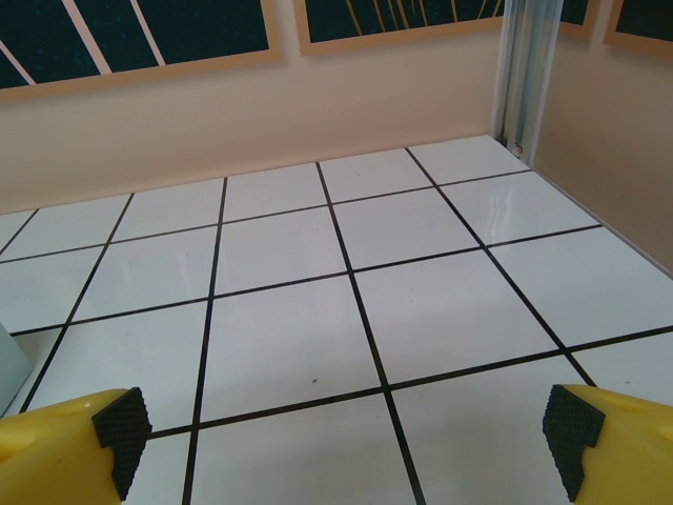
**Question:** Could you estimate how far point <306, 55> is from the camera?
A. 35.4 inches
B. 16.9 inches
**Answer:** B. 16.9 inches

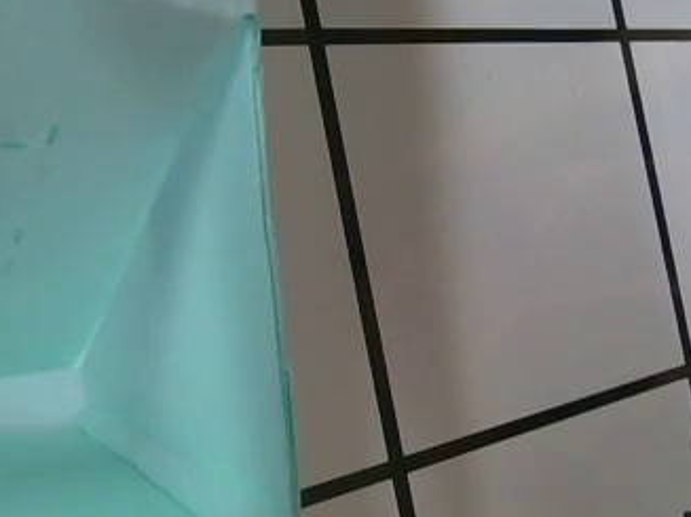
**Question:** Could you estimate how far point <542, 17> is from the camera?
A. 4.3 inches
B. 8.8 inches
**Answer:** B. 8.8 inches

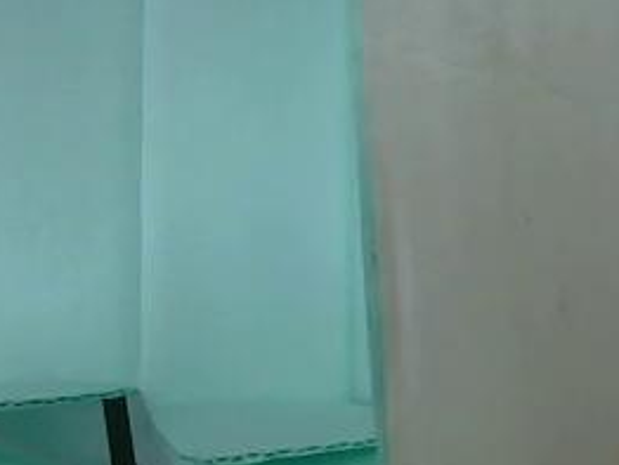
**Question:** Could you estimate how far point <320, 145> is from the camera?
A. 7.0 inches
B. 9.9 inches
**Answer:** A. 7.0 inches

